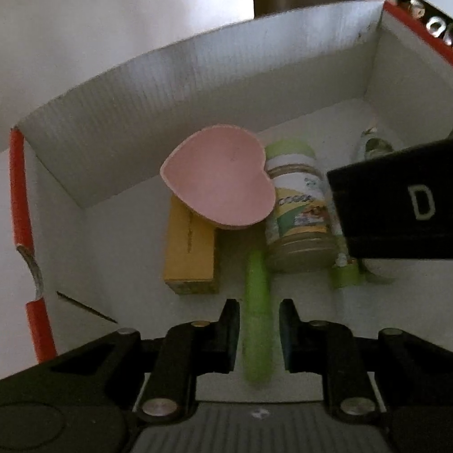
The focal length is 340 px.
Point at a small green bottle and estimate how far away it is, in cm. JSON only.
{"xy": [346, 276], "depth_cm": 20.6}
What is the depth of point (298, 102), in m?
0.266
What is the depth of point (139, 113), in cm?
20.2
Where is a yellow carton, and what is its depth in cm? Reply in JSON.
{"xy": [191, 251], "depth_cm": 19.9}
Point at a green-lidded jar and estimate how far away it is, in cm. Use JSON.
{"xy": [299, 215], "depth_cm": 19.5}
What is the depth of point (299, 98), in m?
0.263
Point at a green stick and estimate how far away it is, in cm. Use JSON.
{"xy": [257, 287], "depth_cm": 20.6}
